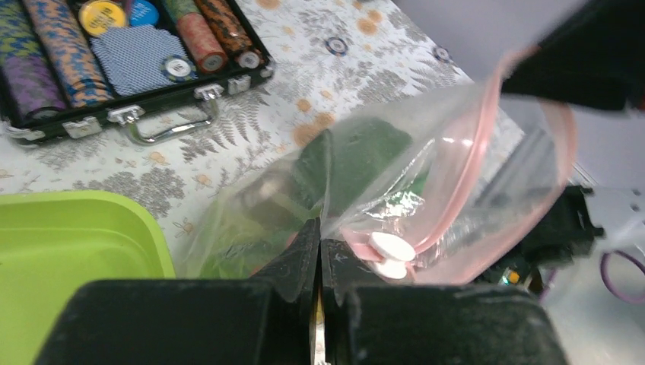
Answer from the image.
* **measured depth of pixel x=33, y=230:** 286 millimetres
* **pixel x=506, y=51 camera depth:** 608 millimetres
* **pixel x=272, y=106 distance from lens:** 460 millimetres
* **true distance pixel x=459, y=69 to pixel x=33, y=230:** 681 millimetres
* **pixel x=576, y=252–pixel x=234, y=138 distance:** 418 millimetres
